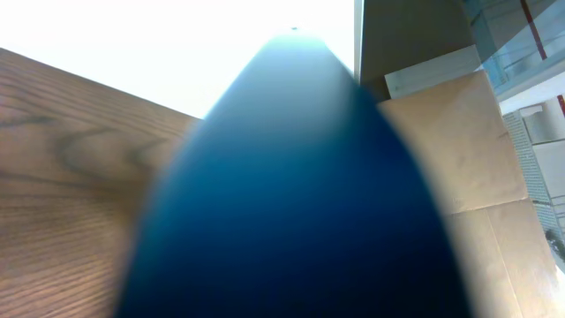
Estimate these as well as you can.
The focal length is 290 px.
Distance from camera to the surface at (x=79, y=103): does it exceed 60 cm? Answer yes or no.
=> no
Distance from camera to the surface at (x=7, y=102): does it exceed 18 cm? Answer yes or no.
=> yes
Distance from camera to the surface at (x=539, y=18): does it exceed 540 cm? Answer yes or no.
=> no
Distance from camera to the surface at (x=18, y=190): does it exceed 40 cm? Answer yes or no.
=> no
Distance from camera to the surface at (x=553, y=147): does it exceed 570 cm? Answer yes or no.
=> no
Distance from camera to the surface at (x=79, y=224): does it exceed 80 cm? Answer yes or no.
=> no
